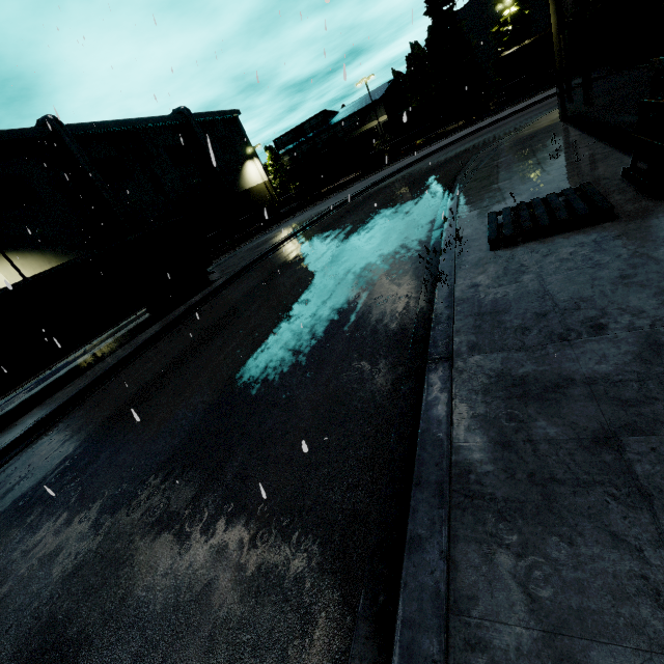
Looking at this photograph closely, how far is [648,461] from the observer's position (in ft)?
7.91

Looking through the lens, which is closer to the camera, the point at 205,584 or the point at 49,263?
the point at 205,584

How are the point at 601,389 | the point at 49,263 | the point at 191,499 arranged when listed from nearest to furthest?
the point at 601,389 < the point at 191,499 < the point at 49,263

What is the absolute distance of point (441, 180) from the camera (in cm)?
1719

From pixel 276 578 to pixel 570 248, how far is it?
6188 mm

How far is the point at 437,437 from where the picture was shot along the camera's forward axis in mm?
3330

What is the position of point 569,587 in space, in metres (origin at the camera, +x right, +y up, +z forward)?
(1.44, -1.56, 2.02)

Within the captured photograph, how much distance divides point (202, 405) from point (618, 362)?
659 centimetres

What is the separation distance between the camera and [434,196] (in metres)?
14.5

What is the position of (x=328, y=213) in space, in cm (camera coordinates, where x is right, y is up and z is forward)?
(-27, 874, 2444)

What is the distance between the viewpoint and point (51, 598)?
13.3 ft

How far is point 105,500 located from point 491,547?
5752 millimetres

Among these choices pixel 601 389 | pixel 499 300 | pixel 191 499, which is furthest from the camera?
pixel 499 300

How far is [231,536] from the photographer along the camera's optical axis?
371 centimetres

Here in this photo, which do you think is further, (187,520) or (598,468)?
(187,520)

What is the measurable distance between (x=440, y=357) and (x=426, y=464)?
166 cm

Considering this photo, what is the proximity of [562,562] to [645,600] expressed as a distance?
0.39 m

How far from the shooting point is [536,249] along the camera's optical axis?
5871 millimetres

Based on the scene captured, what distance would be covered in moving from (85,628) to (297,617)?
2.54 metres

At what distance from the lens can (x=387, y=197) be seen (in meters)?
19.7

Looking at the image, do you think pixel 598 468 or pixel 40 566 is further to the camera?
pixel 40 566

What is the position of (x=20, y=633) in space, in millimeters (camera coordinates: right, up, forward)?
(-3569, -3450, 3801)

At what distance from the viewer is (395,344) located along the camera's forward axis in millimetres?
5660
